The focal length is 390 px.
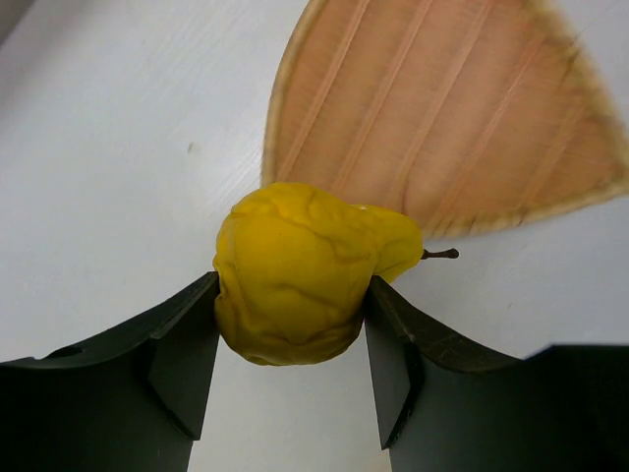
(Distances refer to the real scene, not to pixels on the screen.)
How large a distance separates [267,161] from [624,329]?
292 millimetres

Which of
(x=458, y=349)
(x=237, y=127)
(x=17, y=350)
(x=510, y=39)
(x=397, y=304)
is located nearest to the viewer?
(x=458, y=349)

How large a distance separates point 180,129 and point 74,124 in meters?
0.088

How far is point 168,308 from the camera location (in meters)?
0.106

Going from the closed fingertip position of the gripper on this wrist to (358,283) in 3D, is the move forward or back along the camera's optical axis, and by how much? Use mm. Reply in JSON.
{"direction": "back", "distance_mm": 25}

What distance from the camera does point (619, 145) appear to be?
0.709 feet

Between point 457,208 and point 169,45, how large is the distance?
24.2 cm

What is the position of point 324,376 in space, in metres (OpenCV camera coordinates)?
(0.015, 0.112, 0.315)

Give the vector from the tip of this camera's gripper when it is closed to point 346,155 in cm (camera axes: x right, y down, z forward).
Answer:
(3.3, -7.6, 12.2)

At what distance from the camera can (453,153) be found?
0.266 meters

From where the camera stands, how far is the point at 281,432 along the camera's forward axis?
1.072 feet

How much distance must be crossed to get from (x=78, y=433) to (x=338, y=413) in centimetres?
28.9

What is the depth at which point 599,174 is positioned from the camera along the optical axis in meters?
0.222

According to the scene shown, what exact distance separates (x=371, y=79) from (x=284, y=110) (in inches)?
2.50

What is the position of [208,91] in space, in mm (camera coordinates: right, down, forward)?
(-74, -111, 290)

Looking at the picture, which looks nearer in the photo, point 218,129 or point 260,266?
point 260,266

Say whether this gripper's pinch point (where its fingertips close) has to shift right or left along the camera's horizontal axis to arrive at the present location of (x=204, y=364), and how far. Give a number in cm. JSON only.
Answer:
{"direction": "left", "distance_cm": 2.7}

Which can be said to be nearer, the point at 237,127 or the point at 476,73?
the point at 476,73

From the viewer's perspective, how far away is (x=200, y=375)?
119 mm

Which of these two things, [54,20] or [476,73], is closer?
[476,73]

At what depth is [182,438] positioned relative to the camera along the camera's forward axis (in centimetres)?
10.2

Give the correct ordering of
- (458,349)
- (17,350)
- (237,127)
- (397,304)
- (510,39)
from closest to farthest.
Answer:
1. (458,349)
2. (397,304)
3. (510,39)
4. (237,127)
5. (17,350)

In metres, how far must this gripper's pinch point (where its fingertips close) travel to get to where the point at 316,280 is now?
0.034

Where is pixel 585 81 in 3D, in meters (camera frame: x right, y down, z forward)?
(0.164, -0.094, 0.225)

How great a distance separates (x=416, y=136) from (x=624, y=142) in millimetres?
117

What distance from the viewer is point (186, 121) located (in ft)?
0.968

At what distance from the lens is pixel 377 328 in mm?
115
